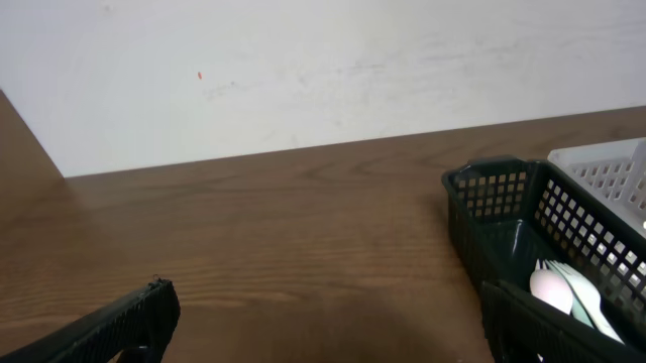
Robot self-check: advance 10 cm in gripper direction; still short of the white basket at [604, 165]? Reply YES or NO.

YES

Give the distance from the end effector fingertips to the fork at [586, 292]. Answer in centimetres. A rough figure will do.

33 cm

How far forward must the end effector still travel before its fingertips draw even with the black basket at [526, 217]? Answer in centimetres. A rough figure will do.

28 cm

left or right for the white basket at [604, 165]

right

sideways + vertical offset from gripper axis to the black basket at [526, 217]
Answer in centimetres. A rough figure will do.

25 cm to the right, 15 cm down

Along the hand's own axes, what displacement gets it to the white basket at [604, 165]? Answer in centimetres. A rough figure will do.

33 cm to the right, 8 cm down, 29 cm forward

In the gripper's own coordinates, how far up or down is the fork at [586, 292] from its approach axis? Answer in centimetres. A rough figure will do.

15 cm down

